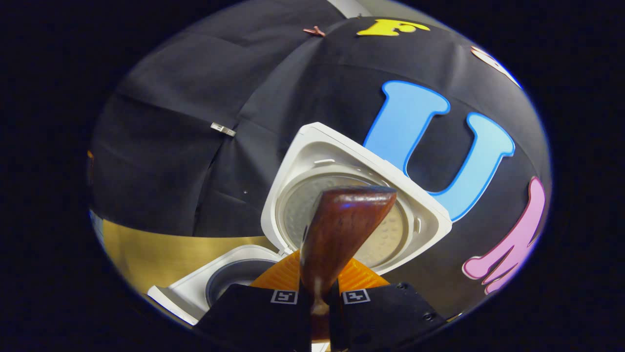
Need the closer of the raised lid located at (x=313, y=151) and the wooden spoon located at (x=342, y=230) to the camera. Answer in JSON.
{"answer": "wooden spoon"}
Not the pixel distance, the real one: how far is the wooden spoon located at (x=342, y=230) from the raised lid located at (x=313, y=151)? (in cm) Answer in JSON.
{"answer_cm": 13.0}
How far back from the lens is pixel (x=374, y=161)? (in cm) Answer in JSON.
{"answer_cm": 15.1}
How much more remote from the camera is pixel (x=260, y=104) than pixel (x=360, y=127)? (in cm) Answer in JSON.
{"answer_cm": 16.9}
